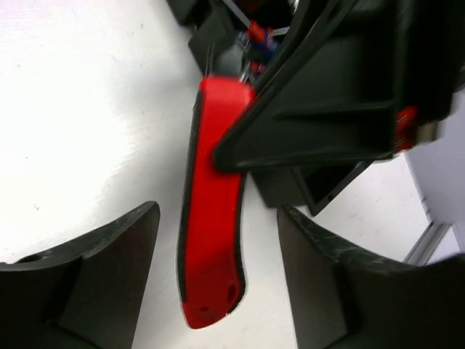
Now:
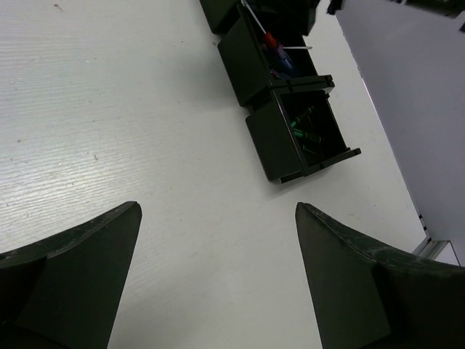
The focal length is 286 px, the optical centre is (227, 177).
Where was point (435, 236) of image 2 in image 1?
[437, 219]
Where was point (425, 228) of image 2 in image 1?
[427, 212]
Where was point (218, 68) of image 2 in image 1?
[191, 72]
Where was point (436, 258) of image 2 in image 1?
[439, 245]
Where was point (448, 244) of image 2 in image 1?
[450, 227]
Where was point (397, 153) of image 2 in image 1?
hidden
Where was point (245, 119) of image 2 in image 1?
hidden
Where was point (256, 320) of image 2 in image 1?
out of view
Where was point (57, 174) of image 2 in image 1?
out of view
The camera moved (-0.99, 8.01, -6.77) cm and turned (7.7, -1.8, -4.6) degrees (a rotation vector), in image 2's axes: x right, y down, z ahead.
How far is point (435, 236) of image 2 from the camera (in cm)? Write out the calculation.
Match in image 1: (437, 219)
Lens distortion: small
With the camera's turn undone = (437, 219) rotated by (-7.7, 1.8, 4.6) degrees = (453, 279)
Shift in y = 279 - 236 = 43 px
Pixels from centre = 279 - 177 = 102 px
Depth = (focal length * move down - pixels from centre * move ahead) / shift = (286 * 8.01 - 102 * (-6.77)) / 43 = (2290.86 - (-690.54)) / 43 = 2981.4 / 43 = 69.3 cm
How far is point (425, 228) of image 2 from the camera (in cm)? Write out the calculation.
Match in image 1: (427, 212)
Lens distortion: small
With the camera's turn undone = (427, 212) rotated by (-7.7, 1.8, 4.6) degrees = (442, 271)
Shift in y = 271 - 228 = 43 px
Pixels from centre = 271 - 177 = 94 px
Depth = (focal length * move down - pixels from centre * move ahead) / shift = (286 * 8.01 - 94 * (-6.77)) / 43 = (2290.86 - (-636.38)) / 43 = 2927.24 / 43 = 68.1 cm
